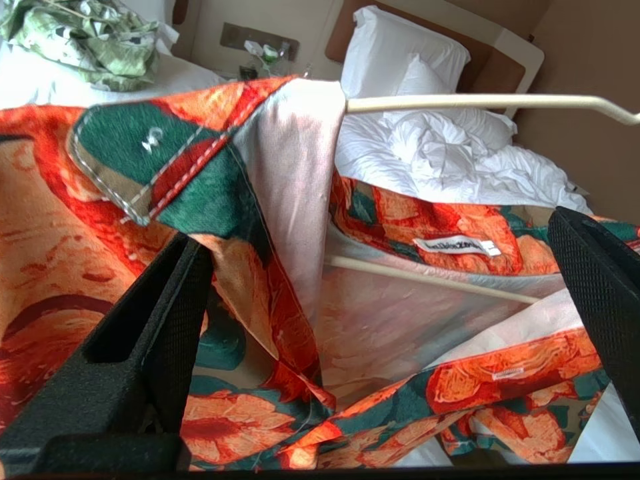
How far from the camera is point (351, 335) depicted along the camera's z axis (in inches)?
8.40

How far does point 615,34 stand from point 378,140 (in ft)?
4.669

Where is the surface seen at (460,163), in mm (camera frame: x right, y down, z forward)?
(547, -302, 1646)

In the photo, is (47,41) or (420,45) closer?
(47,41)

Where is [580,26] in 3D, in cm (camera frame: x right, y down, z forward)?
(139.8, -115.0, 221.4)

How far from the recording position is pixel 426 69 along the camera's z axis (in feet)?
6.634

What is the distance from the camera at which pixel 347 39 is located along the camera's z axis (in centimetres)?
197.0

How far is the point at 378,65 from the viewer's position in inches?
75.84

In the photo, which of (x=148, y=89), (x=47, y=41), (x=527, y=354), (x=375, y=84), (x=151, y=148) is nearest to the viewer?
(x=151, y=148)

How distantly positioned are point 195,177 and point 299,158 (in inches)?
1.16

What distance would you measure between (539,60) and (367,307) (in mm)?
2578

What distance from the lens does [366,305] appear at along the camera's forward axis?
20.0 centimetres

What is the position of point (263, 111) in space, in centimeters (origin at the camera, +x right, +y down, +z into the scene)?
(-1.5, -3.4, 11.5)

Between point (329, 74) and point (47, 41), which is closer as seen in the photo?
point (47, 41)

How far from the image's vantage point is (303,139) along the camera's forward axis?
0.122 metres

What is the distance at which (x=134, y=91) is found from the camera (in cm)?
86.0

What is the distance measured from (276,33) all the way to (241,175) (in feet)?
6.169

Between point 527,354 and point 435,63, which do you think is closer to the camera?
point 527,354

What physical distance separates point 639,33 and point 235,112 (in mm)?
2613

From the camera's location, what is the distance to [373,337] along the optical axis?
8.60 inches

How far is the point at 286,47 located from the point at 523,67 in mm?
1372

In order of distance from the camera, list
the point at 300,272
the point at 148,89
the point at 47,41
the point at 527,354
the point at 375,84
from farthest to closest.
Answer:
the point at 375,84
the point at 148,89
the point at 47,41
the point at 527,354
the point at 300,272

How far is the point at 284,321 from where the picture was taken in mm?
160
